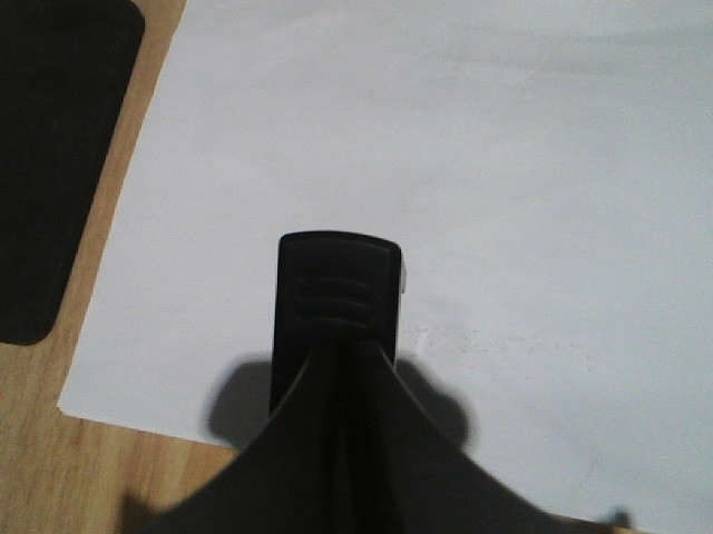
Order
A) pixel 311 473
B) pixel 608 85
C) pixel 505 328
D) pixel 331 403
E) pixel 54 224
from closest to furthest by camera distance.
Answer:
pixel 311 473, pixel 331 403, pixel 505 328, pixel 608 85, pixel 54 224

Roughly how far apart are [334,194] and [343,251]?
0.103 metres

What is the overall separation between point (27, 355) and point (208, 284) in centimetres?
9.0

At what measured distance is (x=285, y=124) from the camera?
0.871ft

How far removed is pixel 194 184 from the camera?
26.5cm

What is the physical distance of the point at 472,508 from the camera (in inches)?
2.44

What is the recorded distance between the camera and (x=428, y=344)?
221 mm

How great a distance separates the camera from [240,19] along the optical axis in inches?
11.49

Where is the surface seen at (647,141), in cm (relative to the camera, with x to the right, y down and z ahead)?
(12.7, -4.3, 23.0)

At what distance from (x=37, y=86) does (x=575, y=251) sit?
271 millimetres

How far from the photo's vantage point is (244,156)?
0.866ft

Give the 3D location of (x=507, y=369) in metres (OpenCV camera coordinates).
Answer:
(0.063, 0.048, 0.212)

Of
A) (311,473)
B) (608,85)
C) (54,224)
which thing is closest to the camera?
(311,473)

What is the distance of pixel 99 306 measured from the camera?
254 mm

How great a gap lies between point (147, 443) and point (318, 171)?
0.453 ft

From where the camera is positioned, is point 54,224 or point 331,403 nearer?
point 331,403

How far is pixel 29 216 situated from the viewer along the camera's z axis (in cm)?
26.6

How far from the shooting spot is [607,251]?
8.59 inches

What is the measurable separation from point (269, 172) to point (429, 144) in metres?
0.075

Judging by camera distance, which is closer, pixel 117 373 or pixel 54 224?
pixel 117 373

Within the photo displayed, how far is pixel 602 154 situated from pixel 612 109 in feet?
0.072

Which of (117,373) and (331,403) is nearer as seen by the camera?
(331,403)

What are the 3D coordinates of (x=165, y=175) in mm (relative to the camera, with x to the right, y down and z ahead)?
(-86, -34, 268)
